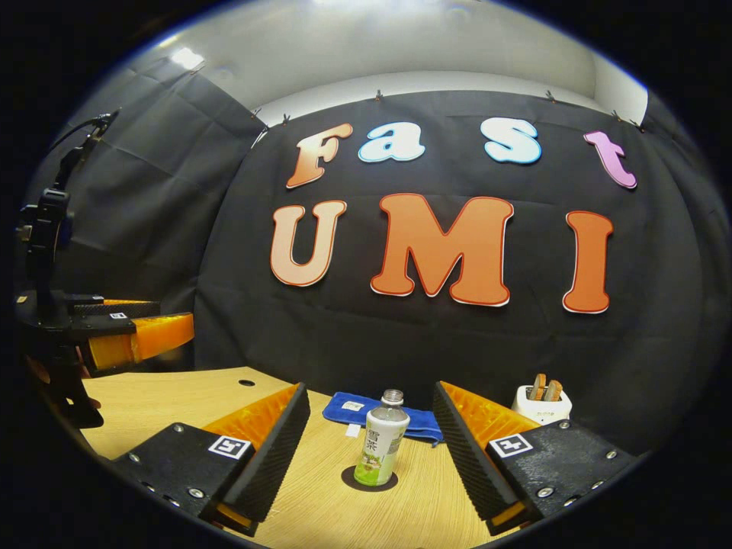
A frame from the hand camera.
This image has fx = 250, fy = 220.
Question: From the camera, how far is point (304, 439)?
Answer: 37.4 cm

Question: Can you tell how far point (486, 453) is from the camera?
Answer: 6.1 cm

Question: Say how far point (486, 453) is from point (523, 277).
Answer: 54.9 cm

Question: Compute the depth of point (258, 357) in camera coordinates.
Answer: 73.4 cm

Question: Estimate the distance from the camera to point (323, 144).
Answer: 92.4 cm

